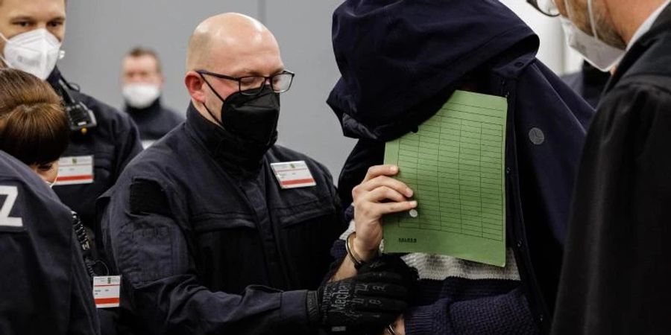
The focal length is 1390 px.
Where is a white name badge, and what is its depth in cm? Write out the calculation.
Position in the image: (293, 174)
Edge pixels: (271, 167), (316, 182)
Size in the image = sqrt((316 - 271)^2 + (182 - 167)^2) = 47 px
Actual size: about 9.8 cm
Distance = focal length * actual size / size in the image = 1390 * 9.8 / 47 = 289.8 cm
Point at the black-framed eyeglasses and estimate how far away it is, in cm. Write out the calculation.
Position in the image: (258, 82)
Edge pixels: (196, 71), (291, 83)
Size in the image = sqrt((291 - 196)^2 + (83 - 71)^2) = 96 px
Actual size: about 18.9 cm
Distance = focal length * actual size / size in the image = 1390 * 18.9 / 96 = 273.7 cm
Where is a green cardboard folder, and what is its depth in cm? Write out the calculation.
Position in the image: (454, 182)
Edge pixels: (442, 253), (469, 92)
Size in the image = sqrt((469 - 442)^2 + (253 - 92)^2) = 163 px
Actual size: about 26.4 cm
Distance = focal length * actual size / size in the image = 1390 * 26.4 / 163 = 225.1 cm
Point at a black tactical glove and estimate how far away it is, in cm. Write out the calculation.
Position in the image: (393, 267)
Edge pixels: (366, 263), (417, 278)
Size in the image = sqrt((417 - 366)^2 + (278 - 263)^2) = 53 px
Actual size: about 9.0 cm
Distance = focal length * actual size / size in the image = 1390 * 9.0 / 53 = 236.0 cm
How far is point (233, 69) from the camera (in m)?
2.754
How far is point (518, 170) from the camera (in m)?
2.201
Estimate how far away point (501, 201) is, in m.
2.216
